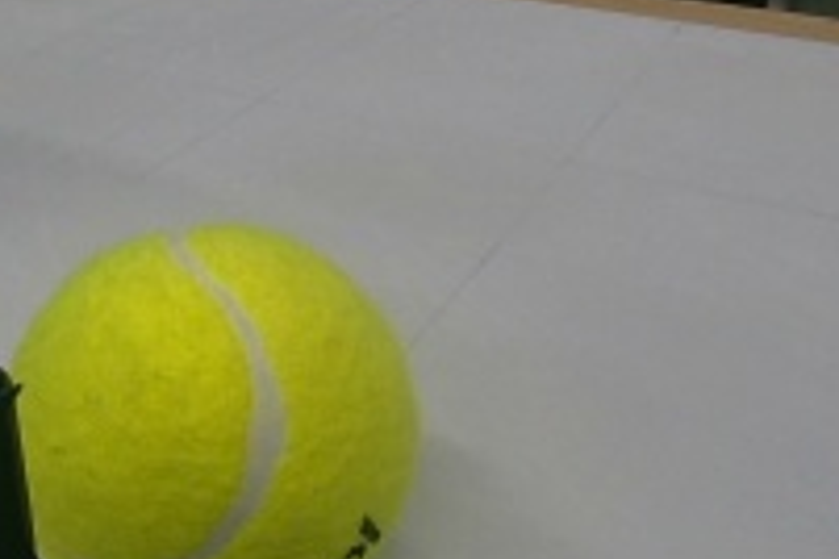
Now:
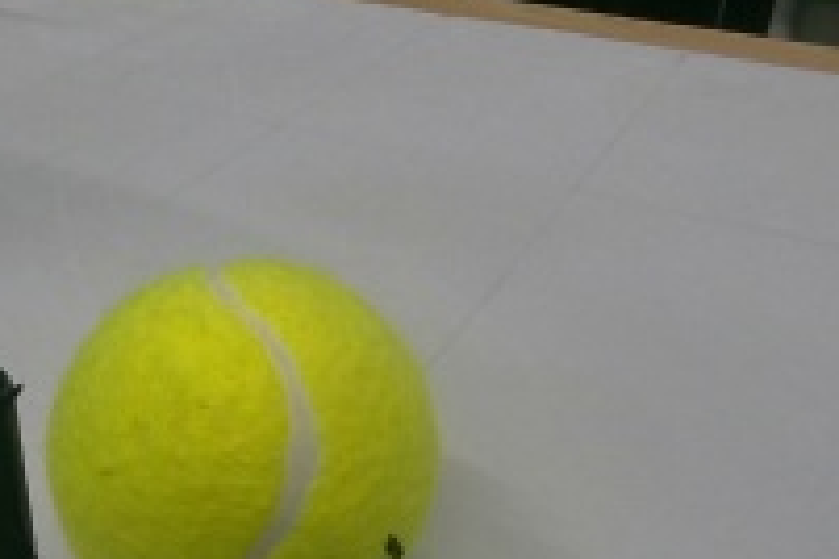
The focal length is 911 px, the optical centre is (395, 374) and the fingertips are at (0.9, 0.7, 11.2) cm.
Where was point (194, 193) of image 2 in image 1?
[173, 167]
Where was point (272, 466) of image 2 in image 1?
[235, 443]
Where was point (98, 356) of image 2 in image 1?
[50, 326]
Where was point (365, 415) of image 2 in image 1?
[335, 387]
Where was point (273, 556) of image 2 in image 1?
[238, 539]
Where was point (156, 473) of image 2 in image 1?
[110, 451]
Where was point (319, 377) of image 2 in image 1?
[285, 348]
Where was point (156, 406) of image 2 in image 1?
[110, 379]
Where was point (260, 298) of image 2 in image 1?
[224, 264]
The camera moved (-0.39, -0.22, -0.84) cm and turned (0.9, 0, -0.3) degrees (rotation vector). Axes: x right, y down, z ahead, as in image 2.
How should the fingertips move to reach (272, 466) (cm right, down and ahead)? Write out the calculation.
In image 1: (235, 443)
Lens distortion: small
With the camera's turn undone = (235, 443) rotated by (-0.9, 0, 0.3) degrees = (234, 457)
Disparity in x = 234 - 272 = -38 px
Pixels from centre = 234 - 395 = -161 px
Depth = (focal length * move right - pixels from centre * move ahead) / disparity = (911 * (-0.39) - (-161) * (-0.84)) / (-38) = (-355.29 - 135.24) / (-38) = -490.53 / (-38) = 12.9 cm
Right of the camera = (x - centre x) * depth / focal length = (272 - 395) * 12.9 / 911 = -1.7 cm
Down from the camera = (y - centre y) * depth / focal length = (466 - 374) * 12.9 / 911 = 1.3 cm
Offset = (right, down, depth) - fingertips = (-1.7, 1.3, 12.9) - (0.9, 0.7, 11.2) = (-2.6, 0.6, 1.7) cm
Is that point where the fingertips would close? maybe
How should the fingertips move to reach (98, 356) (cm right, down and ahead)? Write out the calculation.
In image 1: (50, 326)
Lens distortion: small
With the camera's turn undone = (50, 326) rotated by (-0.9, 0, 0.3) degrees = (50, 339)
Disparity in x = 50 - 98 = -48 px
Pixels from centre = 50 - 395 = -345 px
Depth = (focal length * move right - pixels from centre * move ahead) / disparity = (911 * (-0.39) - (-345) * (-0.84)) / (-48) = (-355.29 - 289.8) / (-48) = -645.09 / (-48) = 13.4 cm
Right of the camera = (x - centre x) * depth / focal length = (98 - 395) * 13.4 / 911 = -4.4 cm
Down from the camera = (y - centre y) * depth / focal length = (356 - 374) * 13.4 / 911 = -0.3 cm
Offset = (right, down, depth) - fingertips = (-4.4, -0.3, 13.4) - (0.9, 0.7, 11.2) = (-5.3, -1.0, 2.2) cm
Is that point where the fingertips would close? no
